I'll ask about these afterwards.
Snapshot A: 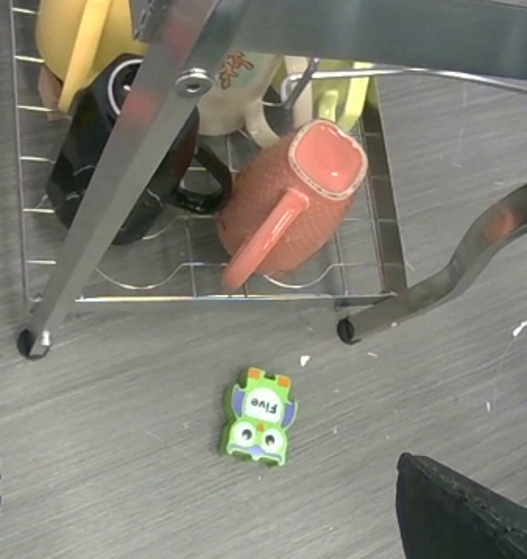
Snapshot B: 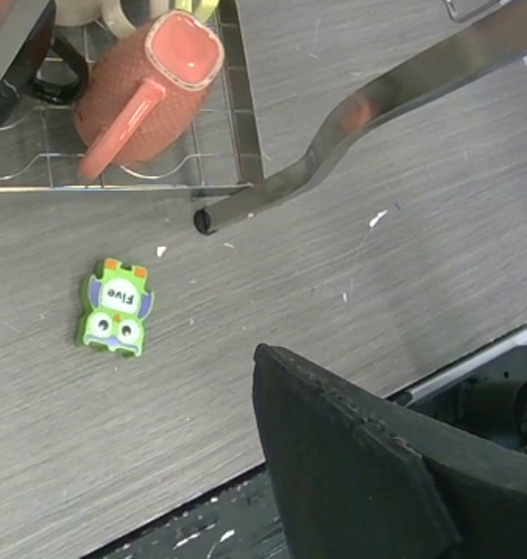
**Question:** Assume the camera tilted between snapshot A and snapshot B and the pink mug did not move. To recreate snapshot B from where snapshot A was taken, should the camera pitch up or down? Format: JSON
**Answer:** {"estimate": "down"}

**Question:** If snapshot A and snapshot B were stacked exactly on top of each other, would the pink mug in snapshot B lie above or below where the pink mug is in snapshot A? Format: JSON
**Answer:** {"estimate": "above"}

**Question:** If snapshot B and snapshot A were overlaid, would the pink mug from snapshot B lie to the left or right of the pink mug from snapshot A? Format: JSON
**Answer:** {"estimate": "left"}

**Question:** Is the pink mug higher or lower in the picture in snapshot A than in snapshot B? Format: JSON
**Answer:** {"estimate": "lower"}

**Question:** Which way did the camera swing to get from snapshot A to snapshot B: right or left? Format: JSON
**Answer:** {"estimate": "right"}

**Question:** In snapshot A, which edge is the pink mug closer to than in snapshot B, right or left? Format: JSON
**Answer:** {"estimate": "right"}

